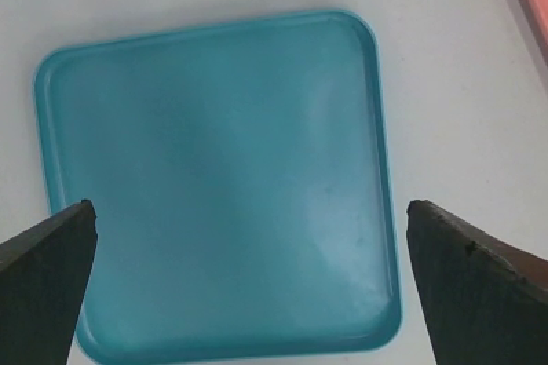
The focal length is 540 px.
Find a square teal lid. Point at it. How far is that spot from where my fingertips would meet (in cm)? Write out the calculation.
Where the fingertips would meet: at (248, 210), depth ≈ 14.9 cm
Square teal lid: at (225, 145), depth ≈ 29.9 cm
Forward = object depth - fingertip depth = 29.9 - 14.9 = 15.0 cm
Right of the fingertips ≈ -1.5 cm
Down from the fingertips ≈ -1.8 cm
Distance = √(forward² + right² + down²) = √(15.0² + (-1.5)² + (-1.8)²) = 15.2 cm
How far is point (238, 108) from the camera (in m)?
0.295
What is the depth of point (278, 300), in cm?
31.0
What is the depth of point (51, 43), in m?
0.299
